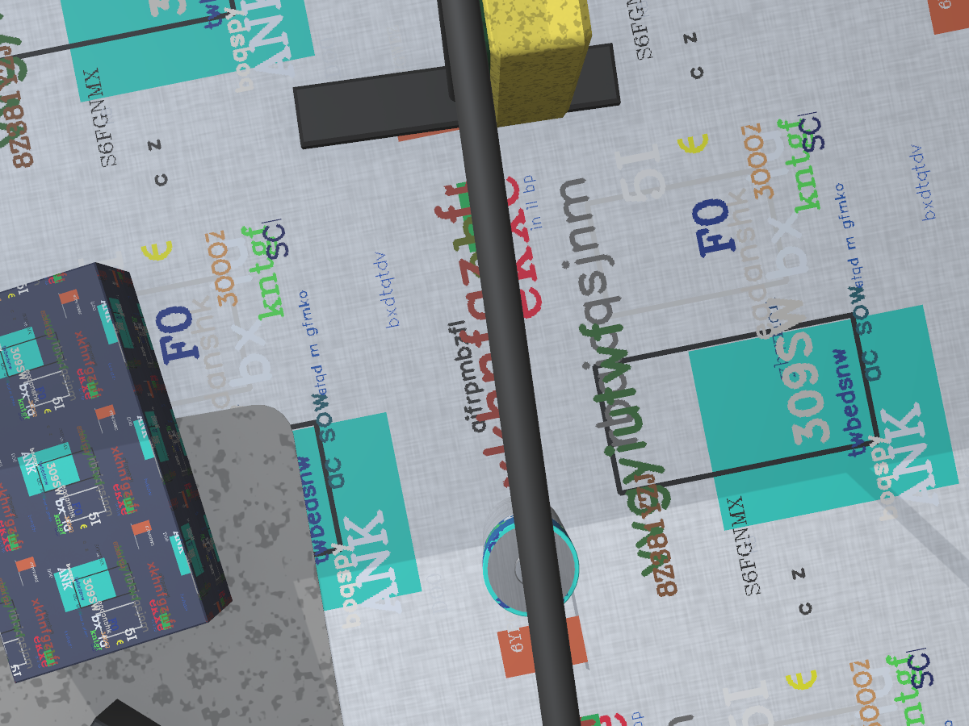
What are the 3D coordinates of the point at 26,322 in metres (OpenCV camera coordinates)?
(-0.209, -0.019, 0.679)

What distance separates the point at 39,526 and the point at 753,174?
384 millimetres

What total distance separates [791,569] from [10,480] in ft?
1.24

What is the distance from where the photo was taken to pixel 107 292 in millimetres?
686

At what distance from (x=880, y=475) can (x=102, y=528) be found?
37.9cm

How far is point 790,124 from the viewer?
0.75 meters

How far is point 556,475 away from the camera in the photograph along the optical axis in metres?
0.75

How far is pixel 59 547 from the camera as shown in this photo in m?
0.68

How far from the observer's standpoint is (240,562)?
0.74 meters

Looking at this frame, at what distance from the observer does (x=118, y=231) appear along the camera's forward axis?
2.454 feet

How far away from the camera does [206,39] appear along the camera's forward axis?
0.75 metres

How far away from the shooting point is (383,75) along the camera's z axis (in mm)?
738

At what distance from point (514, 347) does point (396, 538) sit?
1.484 ft

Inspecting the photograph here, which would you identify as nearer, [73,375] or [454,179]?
[73,375]

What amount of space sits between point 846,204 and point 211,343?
0.33 metres

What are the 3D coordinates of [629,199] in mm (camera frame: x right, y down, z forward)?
(73, -82, 748)

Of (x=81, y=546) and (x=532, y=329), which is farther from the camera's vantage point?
(x=532, y=329)

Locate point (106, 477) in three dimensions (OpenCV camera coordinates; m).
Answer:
(-0.172, 0.052, 0.679)

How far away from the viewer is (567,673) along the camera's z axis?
1.006 ft

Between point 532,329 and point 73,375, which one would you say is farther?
point 532,329

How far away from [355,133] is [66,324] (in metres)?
0.17
